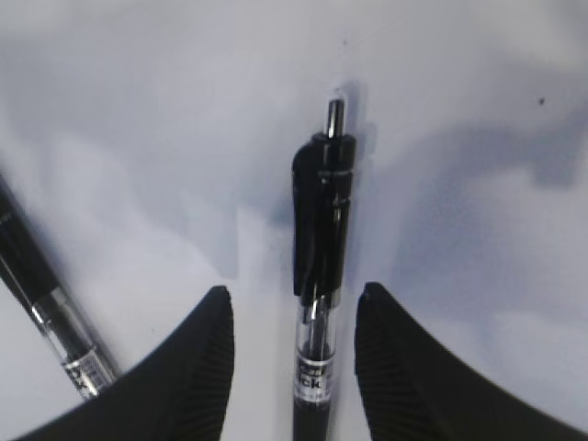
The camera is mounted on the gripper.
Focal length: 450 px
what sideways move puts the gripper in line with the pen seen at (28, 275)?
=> left: 8 centimeters
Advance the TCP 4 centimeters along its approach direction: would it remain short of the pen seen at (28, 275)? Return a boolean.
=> false
